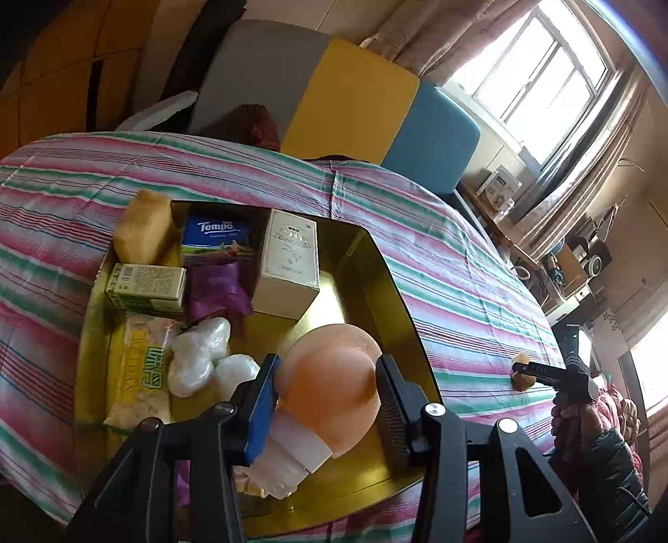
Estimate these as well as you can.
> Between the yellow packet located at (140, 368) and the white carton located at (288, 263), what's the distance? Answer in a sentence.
Between the yellow packet located at (140, 368) and the white carton located at (288, 263), the distance is 5.7 inches.
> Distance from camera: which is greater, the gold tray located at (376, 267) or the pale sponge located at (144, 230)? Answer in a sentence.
Depth comparison of the gold tray located at (376, 267) and the pale sponge located at (144, 230): the farther is the gold tray.
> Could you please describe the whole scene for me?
A gripper reaches over a shiny gold tray of assorted small items, including boxes, packets and plastic-wrapped things, on a table with a striped cloth. On the right, a person's hand holds another black device near a small round object on the cloth. Behind the table are a grey, yellow and blue padded backrest and a bright window with curtains.
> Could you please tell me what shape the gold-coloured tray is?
Rectangular, with rounded corners.
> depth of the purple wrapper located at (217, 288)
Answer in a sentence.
The depth of the purple wrapper located at (217, 288) is 7.6 inches.
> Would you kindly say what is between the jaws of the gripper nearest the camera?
A rounded, peach-coloured object with a translucent whitish part.
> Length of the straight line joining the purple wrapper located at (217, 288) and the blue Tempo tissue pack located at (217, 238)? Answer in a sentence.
Measured in 3D, the distance from the purple wrapper located at (217, 288) to the blue Tempo tissue pack located at (217, 238) is 2.4 inches.
